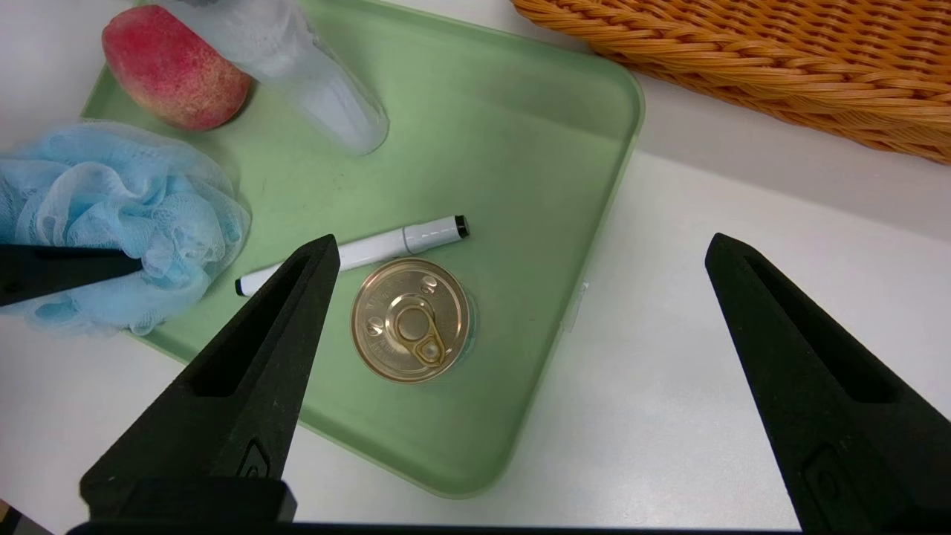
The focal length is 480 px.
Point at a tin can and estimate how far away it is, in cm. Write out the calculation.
Position in the image: (414, 314)
Opposite edges: (357, 351), (464, 290)
Size in the image = √((464 − 357)² + (351 − 290)²) = 123 px
Physical size ≈ 6.7 cm
Distance from the camera = focal length × physical size / size in the image = 480 × 6.7 / 123 = 26.1 cm
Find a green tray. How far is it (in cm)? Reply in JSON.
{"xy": [516, 112], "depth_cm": 30.2}
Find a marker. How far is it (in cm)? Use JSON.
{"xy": [407, 240], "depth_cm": 28.5}
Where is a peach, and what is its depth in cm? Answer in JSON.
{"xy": [176, 76], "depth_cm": 28.5}
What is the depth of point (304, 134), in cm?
32.8
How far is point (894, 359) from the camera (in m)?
0.244
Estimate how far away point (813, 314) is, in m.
0.087
